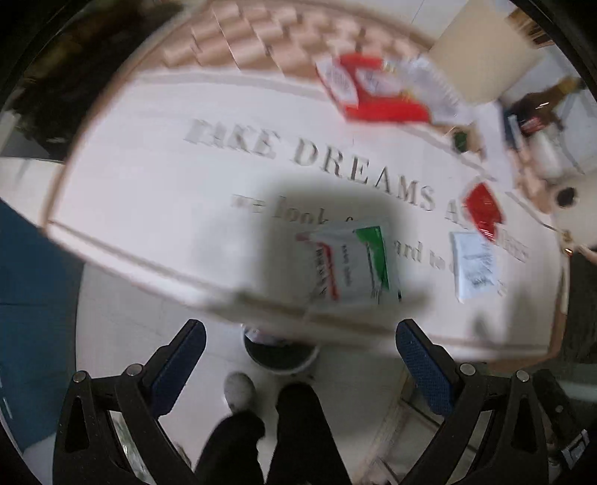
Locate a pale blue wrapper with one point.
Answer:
(474, 265)

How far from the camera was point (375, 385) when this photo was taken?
896mm

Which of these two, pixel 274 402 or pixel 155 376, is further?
pixel 274 402

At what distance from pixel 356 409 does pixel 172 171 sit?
112.7 cm

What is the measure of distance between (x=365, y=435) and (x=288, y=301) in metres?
1.155

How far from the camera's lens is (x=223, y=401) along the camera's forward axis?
80.8 centimetres

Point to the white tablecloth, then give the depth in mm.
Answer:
[156, 194], 173 mm

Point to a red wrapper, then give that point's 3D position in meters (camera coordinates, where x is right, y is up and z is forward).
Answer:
[483,212], at (0.221, 0.049, 0.208)

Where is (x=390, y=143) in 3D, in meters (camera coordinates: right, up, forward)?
(0.094, 0.116, 0.207)

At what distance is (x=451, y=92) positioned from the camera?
243 millimetres

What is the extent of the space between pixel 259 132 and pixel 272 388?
95.5 centimetres

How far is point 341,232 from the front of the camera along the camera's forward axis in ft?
0.604

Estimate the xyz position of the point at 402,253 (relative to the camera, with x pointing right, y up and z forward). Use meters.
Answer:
(0.090, 0.000, 0.187)

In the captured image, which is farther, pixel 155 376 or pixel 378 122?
pixel 378 122

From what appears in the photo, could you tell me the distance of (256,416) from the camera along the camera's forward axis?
2.415 ft

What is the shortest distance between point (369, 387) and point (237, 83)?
113.8 cm

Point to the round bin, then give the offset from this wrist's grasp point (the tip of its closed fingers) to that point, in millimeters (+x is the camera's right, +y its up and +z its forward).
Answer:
[280,351], offset (-72, -314, 632)

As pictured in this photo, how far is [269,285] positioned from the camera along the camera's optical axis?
0.562 ft

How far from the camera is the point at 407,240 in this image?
18.9 centimetres

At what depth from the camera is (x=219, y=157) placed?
185 millimetres

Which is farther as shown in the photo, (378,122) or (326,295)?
(378,122)
